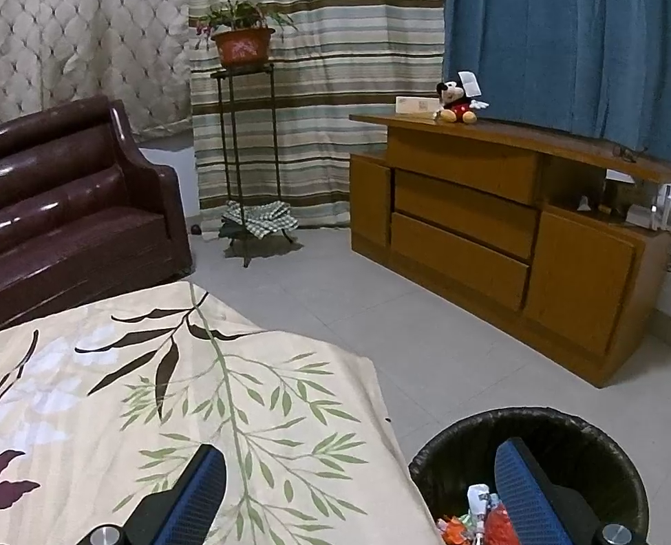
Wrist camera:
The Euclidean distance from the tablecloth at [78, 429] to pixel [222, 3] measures 2.4 m.
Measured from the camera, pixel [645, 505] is 0.3 m away.
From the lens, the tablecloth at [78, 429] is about 0.3 m away.
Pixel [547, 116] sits 1.5 m from the camera.
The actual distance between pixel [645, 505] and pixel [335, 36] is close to 2.2 m.
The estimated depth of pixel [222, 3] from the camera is 1.9 m.
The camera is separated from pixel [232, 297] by 1.8 m.
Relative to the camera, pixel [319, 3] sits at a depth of 1.9 m.
